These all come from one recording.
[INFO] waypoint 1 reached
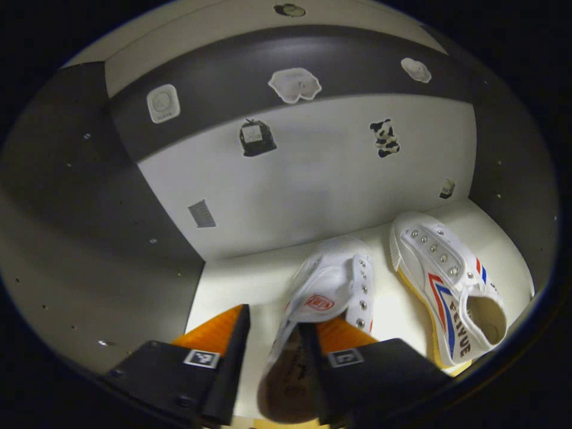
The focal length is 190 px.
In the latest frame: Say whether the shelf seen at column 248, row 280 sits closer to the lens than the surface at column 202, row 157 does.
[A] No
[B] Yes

A

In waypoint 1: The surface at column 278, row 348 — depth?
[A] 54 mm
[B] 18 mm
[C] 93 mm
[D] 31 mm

C

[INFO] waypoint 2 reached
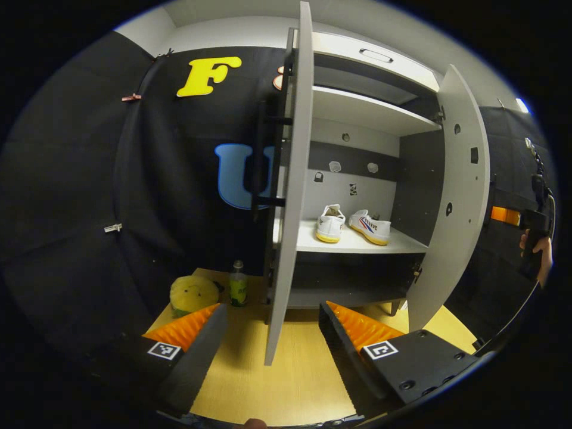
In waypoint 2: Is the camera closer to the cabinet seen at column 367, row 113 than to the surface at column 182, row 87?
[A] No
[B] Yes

B

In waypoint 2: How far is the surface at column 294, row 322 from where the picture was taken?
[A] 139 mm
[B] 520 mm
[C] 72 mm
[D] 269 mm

B

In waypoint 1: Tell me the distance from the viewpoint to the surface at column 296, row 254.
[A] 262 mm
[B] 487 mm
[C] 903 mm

A

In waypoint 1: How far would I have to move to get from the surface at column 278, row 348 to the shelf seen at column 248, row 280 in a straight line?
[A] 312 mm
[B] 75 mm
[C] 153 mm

C

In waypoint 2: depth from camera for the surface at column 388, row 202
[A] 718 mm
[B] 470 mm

A

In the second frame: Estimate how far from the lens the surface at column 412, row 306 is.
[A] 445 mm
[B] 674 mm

A

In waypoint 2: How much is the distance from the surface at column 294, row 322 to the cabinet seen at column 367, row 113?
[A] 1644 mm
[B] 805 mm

B

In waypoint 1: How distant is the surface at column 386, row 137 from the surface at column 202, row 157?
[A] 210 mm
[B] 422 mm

A

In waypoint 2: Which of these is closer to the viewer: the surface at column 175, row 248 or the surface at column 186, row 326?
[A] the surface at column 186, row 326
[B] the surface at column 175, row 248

A

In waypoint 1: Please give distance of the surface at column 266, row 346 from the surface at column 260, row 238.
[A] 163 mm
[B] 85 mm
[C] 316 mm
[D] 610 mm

A

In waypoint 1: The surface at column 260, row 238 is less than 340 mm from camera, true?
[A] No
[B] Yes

B

